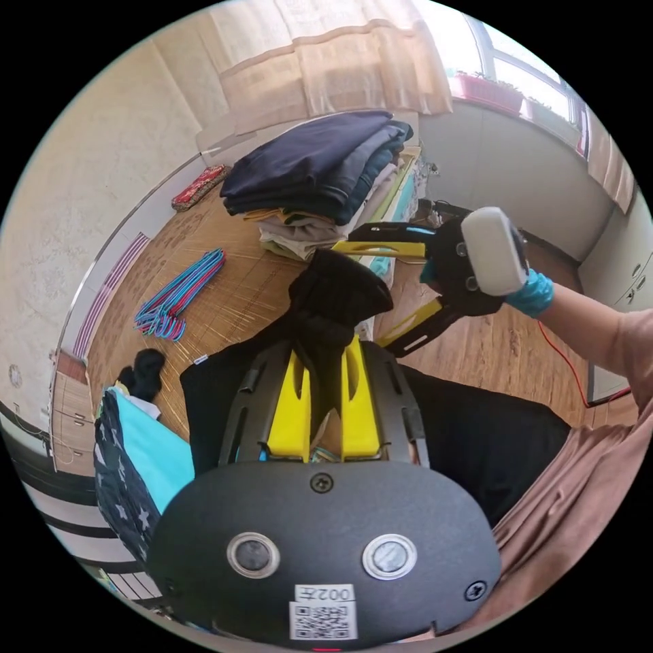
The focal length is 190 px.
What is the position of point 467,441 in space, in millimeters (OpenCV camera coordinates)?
(187, 148, 196)

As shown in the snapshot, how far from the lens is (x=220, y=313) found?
515 millimetres

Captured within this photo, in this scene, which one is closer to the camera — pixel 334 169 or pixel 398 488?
pixel 398 488

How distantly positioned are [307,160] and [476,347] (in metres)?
1.045

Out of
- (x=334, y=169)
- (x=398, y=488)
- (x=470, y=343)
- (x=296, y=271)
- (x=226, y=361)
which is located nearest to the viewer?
(x=398, y=488)

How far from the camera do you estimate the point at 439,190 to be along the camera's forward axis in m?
1.090

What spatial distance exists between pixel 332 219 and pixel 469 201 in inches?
60.04

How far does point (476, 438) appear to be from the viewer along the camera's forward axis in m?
0.193

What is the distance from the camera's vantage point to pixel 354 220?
1.390 ft

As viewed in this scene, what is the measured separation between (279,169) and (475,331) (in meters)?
1.084

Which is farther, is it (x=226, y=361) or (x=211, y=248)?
(x=211, y=248)

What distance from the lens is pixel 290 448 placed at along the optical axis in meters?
0.060

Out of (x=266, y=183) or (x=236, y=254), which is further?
(x=236, y=254)

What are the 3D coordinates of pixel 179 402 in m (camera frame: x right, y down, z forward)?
(-0.423, 0.195, 0.416)

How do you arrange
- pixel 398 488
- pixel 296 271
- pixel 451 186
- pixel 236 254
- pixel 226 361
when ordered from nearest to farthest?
pixel 398 488, pixel 226 361, pixel 296 271, pixel 236 254, pixel 451 186

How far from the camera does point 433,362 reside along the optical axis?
0.848 m

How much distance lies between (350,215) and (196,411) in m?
0.540

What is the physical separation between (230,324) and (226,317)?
3.0cm

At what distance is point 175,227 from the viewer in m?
1.145

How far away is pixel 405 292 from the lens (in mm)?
1032

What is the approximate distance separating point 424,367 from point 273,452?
92.8 cm

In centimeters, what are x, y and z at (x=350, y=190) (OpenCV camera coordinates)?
(3.5, -24.8, 28.1)

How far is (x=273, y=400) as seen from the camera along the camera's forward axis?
76mm
